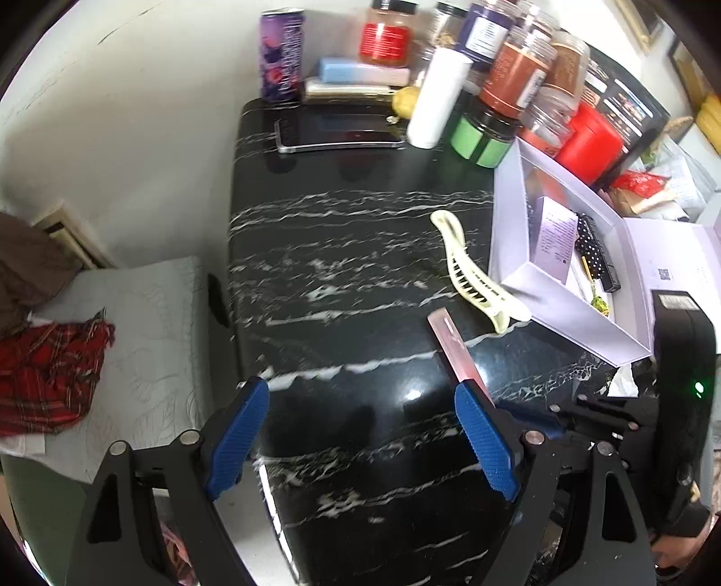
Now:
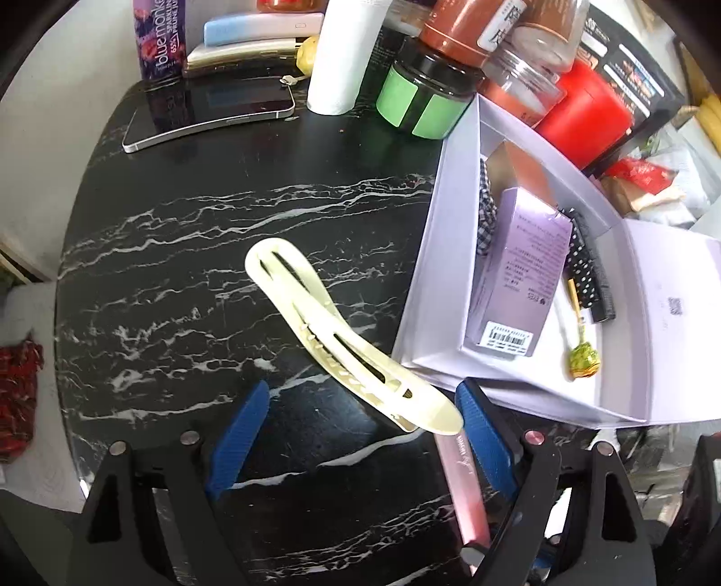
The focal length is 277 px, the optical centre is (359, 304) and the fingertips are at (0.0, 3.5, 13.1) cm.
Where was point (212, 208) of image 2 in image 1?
[371, 198]
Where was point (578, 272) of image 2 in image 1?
[588, 253]
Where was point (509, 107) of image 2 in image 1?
[537, 144]
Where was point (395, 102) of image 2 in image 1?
[466, 142]
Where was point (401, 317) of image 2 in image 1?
[488, 266]
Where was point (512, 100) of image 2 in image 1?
[538, 139]
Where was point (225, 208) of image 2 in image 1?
[380, 199]
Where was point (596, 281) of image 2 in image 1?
[603, 261]
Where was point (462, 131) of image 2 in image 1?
[508, 162]
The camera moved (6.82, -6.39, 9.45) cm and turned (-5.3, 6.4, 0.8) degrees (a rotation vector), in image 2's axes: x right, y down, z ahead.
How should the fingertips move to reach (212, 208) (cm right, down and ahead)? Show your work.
Match in image 1: (371, 198)
Lens distortion: too large to triangulate
Depth by eye ≈ 13.8 cm
Right of the camera ≈ -8.6 cm
Down from the camera ≈ -5.6 cm
From the fingertips = (right, down, depth) − fingertips = (-8.6, -5.6, 13.8) − (0.0, 3.5, 13.1) = (-8.6, -9.1, 0.7) cm
Would closing now pinch that exact spot? no
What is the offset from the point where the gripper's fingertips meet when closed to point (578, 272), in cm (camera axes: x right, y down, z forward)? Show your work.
Match in image 1: (588, 253)
Lens distortion: too large to triangulate
Depth by eye ≈ 18.0 cm
Right of the camera ≈ 18.6 cm
Down from the camera ≈ -2.8 cm
From the fingertips = (right, down, depth) − fingertips = (18.6, -2.8, 18.0) − (0.0, 3.5, 13.1) = (18.6, -6.3, 4.9) cm
Would closing now pinch that exact spot? no
